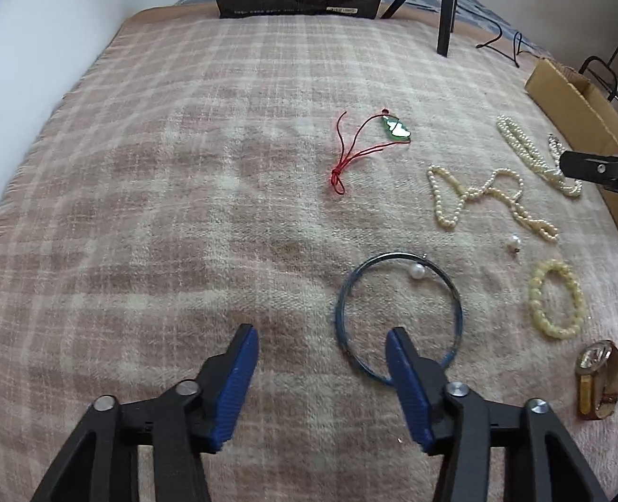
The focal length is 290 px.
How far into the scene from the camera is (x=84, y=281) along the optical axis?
137 mm

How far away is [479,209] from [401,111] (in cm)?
10.2

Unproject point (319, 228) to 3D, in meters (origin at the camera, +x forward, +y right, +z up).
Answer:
(0.159, 0.006, 0.012)

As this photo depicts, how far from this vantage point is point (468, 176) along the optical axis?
18.6 centimetres

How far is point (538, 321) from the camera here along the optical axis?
5.49 inches

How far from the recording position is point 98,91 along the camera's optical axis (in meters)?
0.22

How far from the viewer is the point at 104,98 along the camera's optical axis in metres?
0.21

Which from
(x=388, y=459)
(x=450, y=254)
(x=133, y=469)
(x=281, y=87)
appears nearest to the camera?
(x=133, y=469)

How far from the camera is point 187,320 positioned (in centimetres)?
13.3

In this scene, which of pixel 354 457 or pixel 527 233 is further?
pixel 527 233

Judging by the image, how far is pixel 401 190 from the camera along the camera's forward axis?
17.5 cm

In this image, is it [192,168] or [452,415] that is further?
[192,168]

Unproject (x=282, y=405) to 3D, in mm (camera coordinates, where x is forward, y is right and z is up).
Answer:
(120, -13, -70)

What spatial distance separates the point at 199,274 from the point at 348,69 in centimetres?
22.6

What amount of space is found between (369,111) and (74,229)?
0.767 ft

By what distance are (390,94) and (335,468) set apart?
0.27m

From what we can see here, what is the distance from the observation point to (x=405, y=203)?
0.17 m
